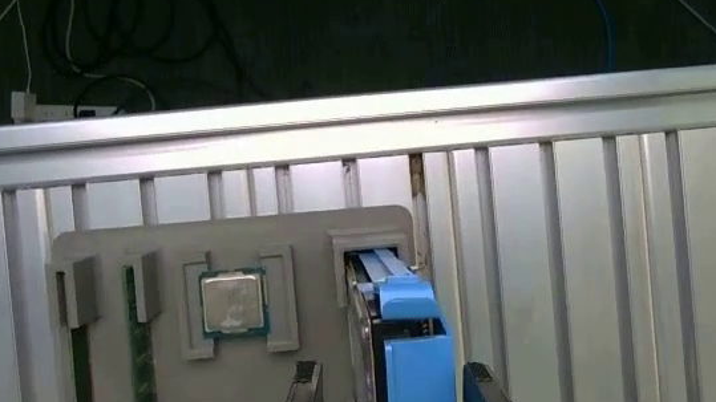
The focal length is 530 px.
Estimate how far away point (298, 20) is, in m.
1.136
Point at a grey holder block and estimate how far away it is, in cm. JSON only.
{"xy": [276, 259], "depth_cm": 29.4}
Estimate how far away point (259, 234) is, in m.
0.301
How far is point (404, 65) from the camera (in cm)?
114.6
